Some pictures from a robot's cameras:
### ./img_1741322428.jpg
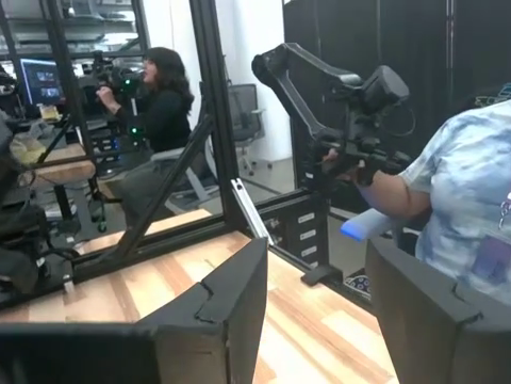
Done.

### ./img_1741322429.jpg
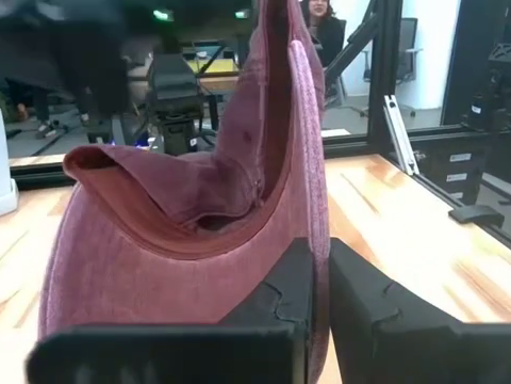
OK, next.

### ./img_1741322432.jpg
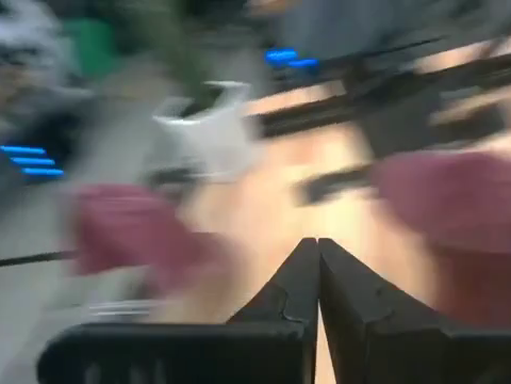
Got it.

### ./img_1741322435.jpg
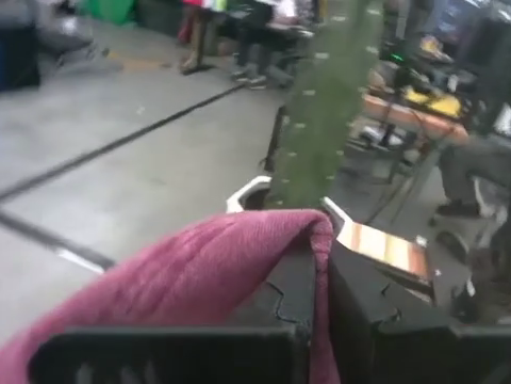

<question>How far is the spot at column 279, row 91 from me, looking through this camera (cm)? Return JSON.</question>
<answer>{"result_cm": 439.3}</answer>
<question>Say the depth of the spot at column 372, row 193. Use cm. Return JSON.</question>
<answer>{"result_cm": 229.6}</answer>
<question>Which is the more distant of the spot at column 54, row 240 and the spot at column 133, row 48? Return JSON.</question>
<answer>{"result": "spot at column 133, row 48"}</answer>
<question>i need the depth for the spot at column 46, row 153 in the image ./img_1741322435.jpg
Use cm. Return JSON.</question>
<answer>{"result_cm": 220.8}</answer>
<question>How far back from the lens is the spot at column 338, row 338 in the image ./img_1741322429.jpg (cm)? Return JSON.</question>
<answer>{"result_cm": 8.3}</answer>
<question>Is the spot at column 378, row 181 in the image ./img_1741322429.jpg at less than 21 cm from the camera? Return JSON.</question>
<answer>{"result": false}</answer>
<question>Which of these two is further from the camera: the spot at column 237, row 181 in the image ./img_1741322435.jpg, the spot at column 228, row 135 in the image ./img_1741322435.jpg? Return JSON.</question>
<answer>{"result": "spot at column 228, row 135 in the image ./img_1741322435.jpg"}</answer>
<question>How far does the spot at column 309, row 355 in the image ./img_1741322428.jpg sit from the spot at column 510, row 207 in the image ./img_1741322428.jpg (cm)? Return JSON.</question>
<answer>{"result_cm": 39.0}</answer>
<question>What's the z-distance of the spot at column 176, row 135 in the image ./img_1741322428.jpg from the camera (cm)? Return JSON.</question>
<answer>{"result_cm": 199.0}</answer>
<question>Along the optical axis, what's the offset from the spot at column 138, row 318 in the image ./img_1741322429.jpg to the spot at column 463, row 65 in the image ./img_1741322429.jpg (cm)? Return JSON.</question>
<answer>{"result_cm": 226.5}</answer>
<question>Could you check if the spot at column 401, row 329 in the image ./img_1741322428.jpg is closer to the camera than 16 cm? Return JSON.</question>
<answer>{"result": true}</answer>
